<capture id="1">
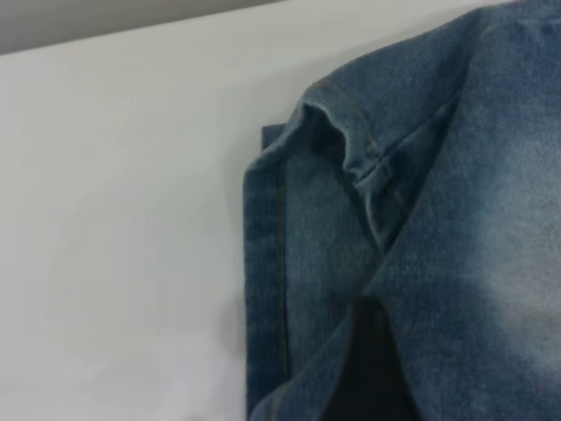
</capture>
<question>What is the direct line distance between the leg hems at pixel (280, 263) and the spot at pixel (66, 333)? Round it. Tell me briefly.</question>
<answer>They're about 9cm apart.</answer>
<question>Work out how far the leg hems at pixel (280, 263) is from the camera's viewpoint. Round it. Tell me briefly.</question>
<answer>That's 22cm.</answer>
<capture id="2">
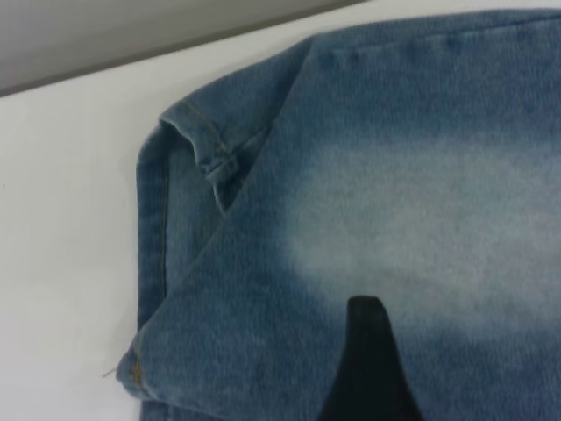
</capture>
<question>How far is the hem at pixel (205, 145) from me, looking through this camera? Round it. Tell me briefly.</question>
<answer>About 30cm.</answer>
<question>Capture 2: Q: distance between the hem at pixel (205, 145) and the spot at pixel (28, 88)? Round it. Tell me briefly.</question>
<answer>Roughly 16cm in a straight line.</answer>
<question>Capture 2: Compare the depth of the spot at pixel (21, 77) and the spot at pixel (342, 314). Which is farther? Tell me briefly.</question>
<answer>The spot at pixel (21, 77), by depth.</answer>
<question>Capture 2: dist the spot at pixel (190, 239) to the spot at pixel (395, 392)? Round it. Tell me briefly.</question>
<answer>22cm or so.</answer>
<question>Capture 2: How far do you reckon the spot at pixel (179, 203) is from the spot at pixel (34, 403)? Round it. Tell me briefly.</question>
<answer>Approximately 13cm.</answer>
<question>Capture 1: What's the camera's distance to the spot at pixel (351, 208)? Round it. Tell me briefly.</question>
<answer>About 21cm.</answer>
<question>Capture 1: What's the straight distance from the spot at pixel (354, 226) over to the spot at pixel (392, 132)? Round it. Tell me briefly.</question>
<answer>About 4cm, straight-line.</answer>
